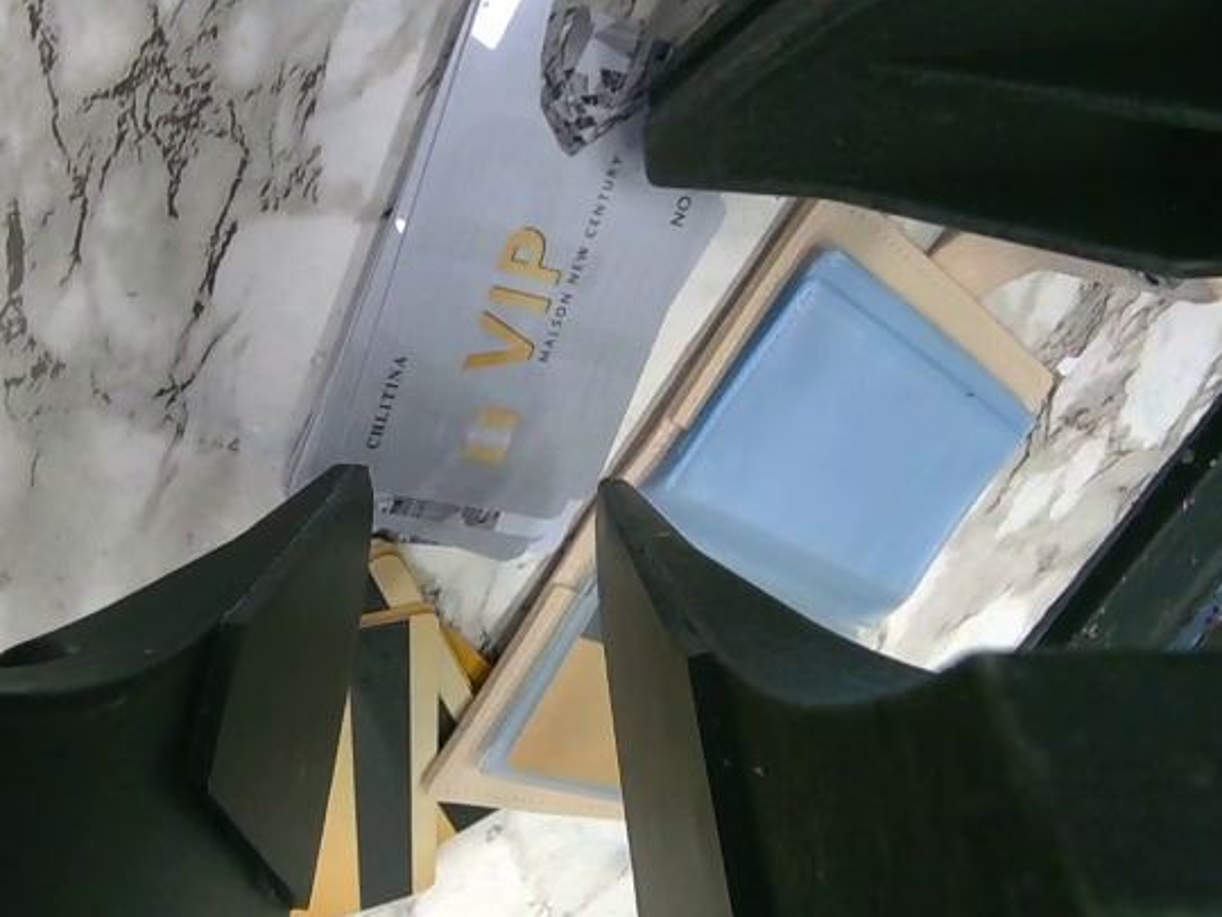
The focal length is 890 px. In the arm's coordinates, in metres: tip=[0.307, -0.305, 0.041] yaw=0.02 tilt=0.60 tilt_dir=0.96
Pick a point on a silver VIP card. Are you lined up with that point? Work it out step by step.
Silver VIP card: at (508, 277)
Spot straight below the gripper: (444, 458)
Error right in the picture ≈ 0.013 m
Error up in the picture ≈ 0.033 m
Picture right, in the arm's axes = (cos(yaw), sin(yaw)) = (cos(0.02), sin(0.02)) = (1.000, 0.020)
Picture up, in the arm's axes = (-sin(yaw), cos(yaw)) = (-0.020, 1.000)
Move = error right * picture right + error up * picture up = 0.013 * (1.000, 0.020) + 0.033 * (-0.020, 1.000) = (0.012, 0.033) m
Target = tip + move = (0.307, -0.305) + (0.012, 0.033) = (0.319, -0.272) m
Distance to move = sqrt(0.012^2 + 0.033^2) = 0.035 m
Lined up (within 0.02 m)? 0.035 >= 0.02, so no
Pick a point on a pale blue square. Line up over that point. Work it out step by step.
Pale blue square: at (836, 424)
Spot straight below the gripper: (444, 458)
Error right in the picture ≈ 0.089 m
Error up in the picture ≈ -0.009 m (as if seen from straight overhead; perspective puts the point's pixel above the landing spot)
Picture right, in the arm's axes = (cos(yaw), sin(yaw)) = (cos(0.02), sin(0.02)) = (1.000, 0.020)
Picture up, in the arm's axes = (-sin(yaw), cos(yaw)) = (-0.020, 1.000)
Move = error right * picture right + error up * picture up = 0.089 * (1.000, 0.020) + (-0.009) * (-0.020, 1.000) = (0.089, -0.007) m
Target = tip + move = (0.307, -0.305) + (0.089, -0.007) = (0.396, -0.312) m
Distance to move = sqrt(0.089^2 + (-0.007)^2) = 0.089 m
Lined up before the move (within 0.02 m)? 0.089 >= 0.02, so no
